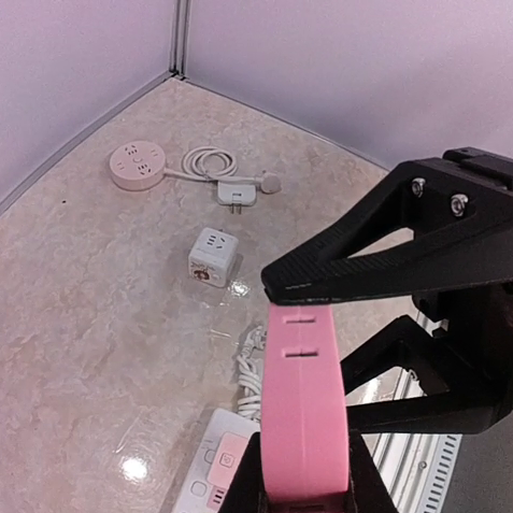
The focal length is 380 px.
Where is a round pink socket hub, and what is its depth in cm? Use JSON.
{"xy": [139, 168], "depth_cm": 60.1}
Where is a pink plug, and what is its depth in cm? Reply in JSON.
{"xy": [301, 409], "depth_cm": 6.7}
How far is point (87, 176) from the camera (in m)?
0.60
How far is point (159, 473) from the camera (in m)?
0.39
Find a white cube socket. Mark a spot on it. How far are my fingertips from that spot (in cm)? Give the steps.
Where the fingertips would meet: pixel (304, 446), depth ≈ 9.4 cm
White cube socket: pixel (214, 257), depth ≈ 50.7 cm
Forward = object depth − fingertip depth = 50.7 − 9.4 = 41.3 cm
Right of the fingertips ≈ -11.7 cm
Down from the fingertips ≈ -5.2 cm
Total distance = √(forward² + right² + down²) = √(41.3² + (-11.7)² + (-5.2)²) = 43.2 cm
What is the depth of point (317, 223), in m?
0.66
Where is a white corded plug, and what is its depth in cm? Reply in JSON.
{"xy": [270, 183], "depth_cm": 68.5}
